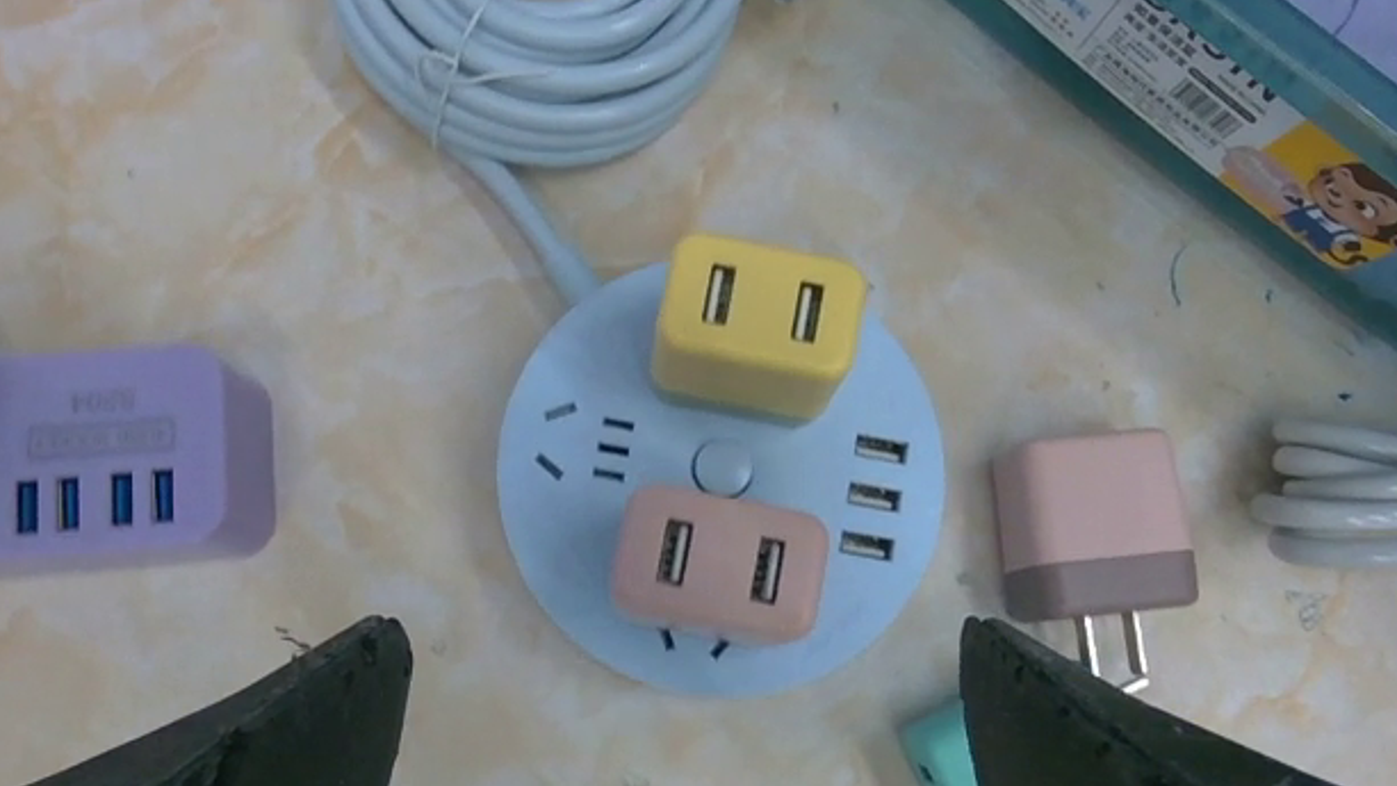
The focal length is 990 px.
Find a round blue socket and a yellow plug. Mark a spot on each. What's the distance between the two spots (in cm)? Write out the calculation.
Round blue socket: at (566, 518), depth ≈ 23.3 cm
Yellow plug: at (755, 326), depth ≈ 19.4 cm
Difference across the image ≈ 5.6 cm
Depth difference = 23.3 − 19.4 = 3.9 cm
Total distance = √(difference across the image² + depth difference²) = √(5.6² + 3.9²) = 6.8 cm
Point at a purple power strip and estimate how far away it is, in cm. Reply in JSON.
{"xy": [87, 461], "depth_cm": 22.9}
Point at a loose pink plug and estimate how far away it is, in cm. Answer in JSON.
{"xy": [1092, 525], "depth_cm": 24.1}
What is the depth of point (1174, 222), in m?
0.281
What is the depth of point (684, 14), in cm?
25.0
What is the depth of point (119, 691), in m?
0.252
